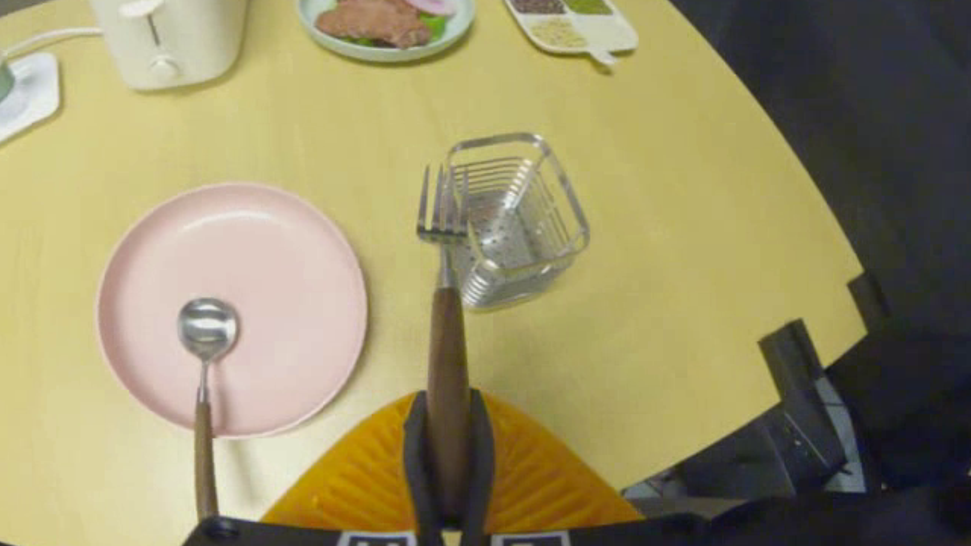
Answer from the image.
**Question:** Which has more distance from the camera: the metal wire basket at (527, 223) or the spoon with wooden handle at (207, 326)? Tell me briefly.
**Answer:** The metal wire basket sits farther back.

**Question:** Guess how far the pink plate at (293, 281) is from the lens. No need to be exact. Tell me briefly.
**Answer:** Its depth is about 35 centimeters.

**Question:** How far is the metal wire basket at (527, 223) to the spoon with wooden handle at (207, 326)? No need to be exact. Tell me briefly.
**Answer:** It comes to 26 centimeters.

